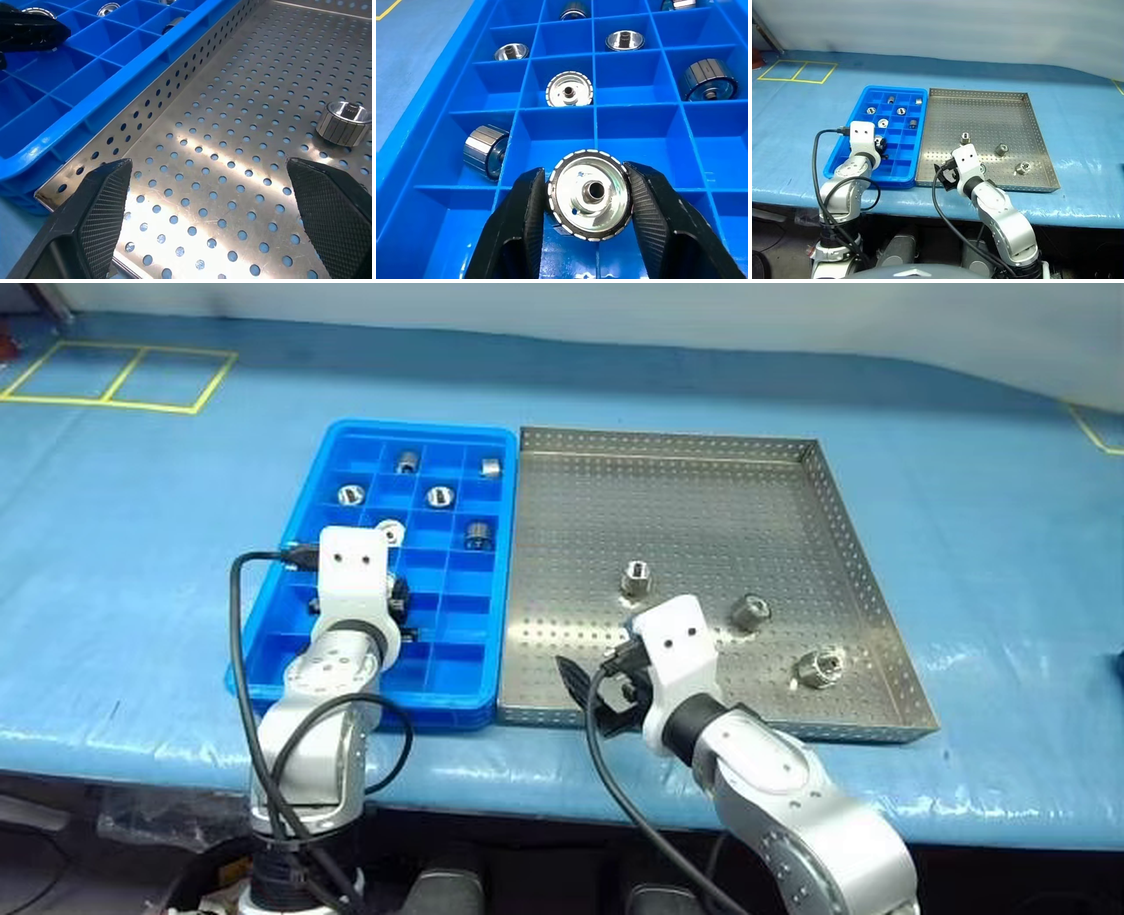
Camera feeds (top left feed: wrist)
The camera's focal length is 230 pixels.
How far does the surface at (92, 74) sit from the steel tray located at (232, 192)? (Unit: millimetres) about 166 millimetres
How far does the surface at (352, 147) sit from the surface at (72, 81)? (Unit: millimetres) about 258 millimetres
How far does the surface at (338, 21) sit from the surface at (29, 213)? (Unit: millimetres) about 444 millimetres
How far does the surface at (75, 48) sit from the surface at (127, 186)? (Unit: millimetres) about 186 millimetres
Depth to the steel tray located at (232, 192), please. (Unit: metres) about 0.186 metres
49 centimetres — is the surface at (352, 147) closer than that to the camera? yes
